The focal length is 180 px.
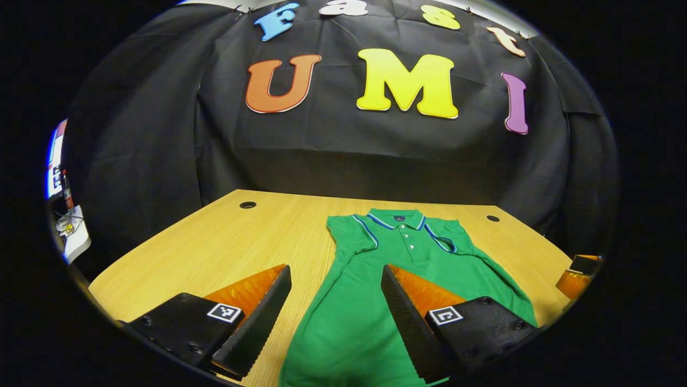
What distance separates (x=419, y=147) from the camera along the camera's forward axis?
1.698 feet

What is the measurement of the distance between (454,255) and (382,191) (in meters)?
0.34

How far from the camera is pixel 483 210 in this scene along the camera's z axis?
0.55 m

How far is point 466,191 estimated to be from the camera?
22.35 inches

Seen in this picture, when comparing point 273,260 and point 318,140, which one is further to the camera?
point 318,140

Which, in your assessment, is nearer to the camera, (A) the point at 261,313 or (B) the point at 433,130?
(A) the point at 261,313

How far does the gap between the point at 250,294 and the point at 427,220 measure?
0.50 metres

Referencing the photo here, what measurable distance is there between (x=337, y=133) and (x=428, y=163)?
32.1cm

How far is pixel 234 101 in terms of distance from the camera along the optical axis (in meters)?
0.47

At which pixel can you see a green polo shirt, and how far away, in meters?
(371,291), 0.229 meters

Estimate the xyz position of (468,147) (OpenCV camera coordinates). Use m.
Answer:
(0.454, -0.192, 0.496)

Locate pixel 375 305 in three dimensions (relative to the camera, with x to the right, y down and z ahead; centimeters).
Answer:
(4.7, 18.4, 20.1)

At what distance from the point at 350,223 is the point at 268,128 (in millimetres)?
437

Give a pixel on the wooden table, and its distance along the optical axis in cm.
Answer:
[213, 253], 27.2 cm

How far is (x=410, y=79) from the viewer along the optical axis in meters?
0.43

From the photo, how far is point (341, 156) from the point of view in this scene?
0.54 meters

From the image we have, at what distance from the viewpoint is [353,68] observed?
1.436ft

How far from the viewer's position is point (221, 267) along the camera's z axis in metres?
0.24

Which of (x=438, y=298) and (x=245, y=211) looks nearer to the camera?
(x=438, y=298)
